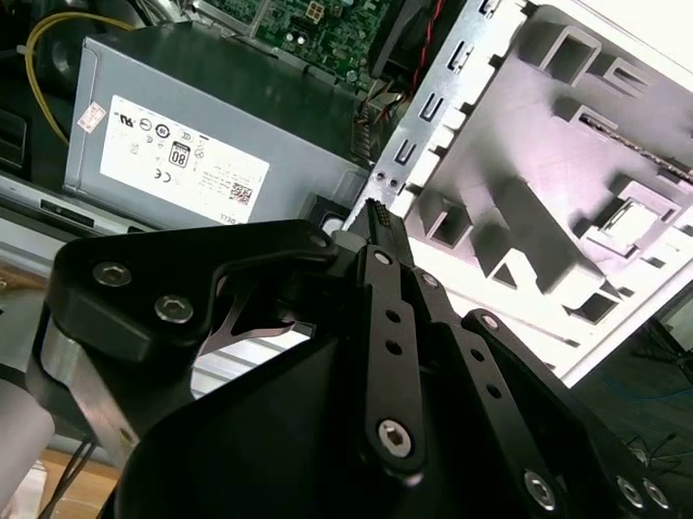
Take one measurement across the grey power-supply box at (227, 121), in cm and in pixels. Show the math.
Physical size ~ 16.3 cm
Edges: (71, 134), (352, 111)
Size in pixels = sqrt((352 - 71)**2 + (134 - 111)**2) = 282 px
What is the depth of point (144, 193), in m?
0.221
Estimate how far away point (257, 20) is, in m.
0.284
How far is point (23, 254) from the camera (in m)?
0.437
